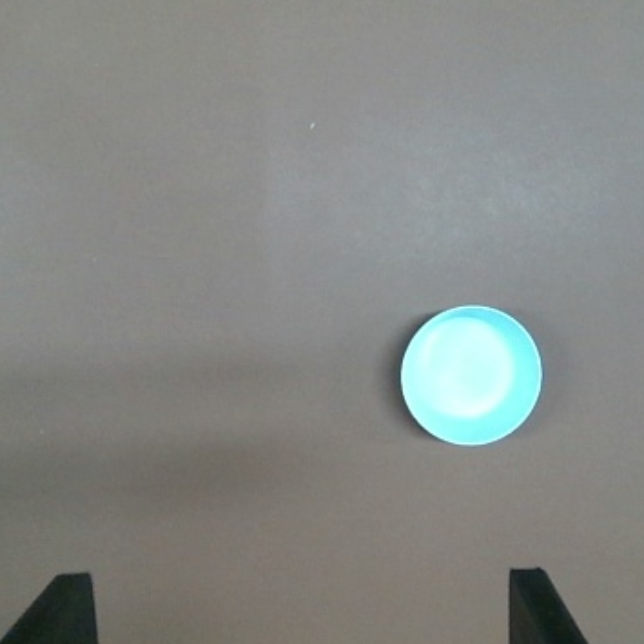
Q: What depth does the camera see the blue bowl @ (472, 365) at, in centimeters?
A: About 63.5 centimeters
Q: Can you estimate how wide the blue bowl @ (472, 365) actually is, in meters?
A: About 0.121 meters
